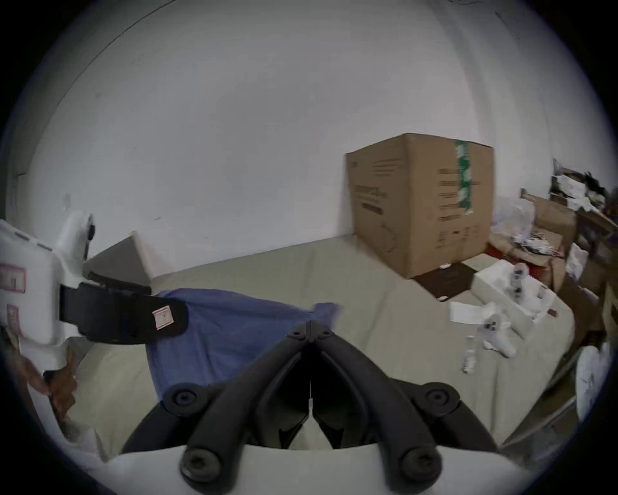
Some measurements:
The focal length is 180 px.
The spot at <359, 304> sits 527 millimetres from the camera.
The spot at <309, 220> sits 1092 millimetres from the camera.
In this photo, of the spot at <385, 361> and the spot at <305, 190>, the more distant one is the spot at <305, 190>.
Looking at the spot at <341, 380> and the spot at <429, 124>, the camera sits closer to the spot at <341, 380>.
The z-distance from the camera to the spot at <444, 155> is 438 millimetres.
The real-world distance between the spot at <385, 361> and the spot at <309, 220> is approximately 883 millimetres.
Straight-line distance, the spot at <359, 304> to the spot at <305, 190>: 731 millimetres.
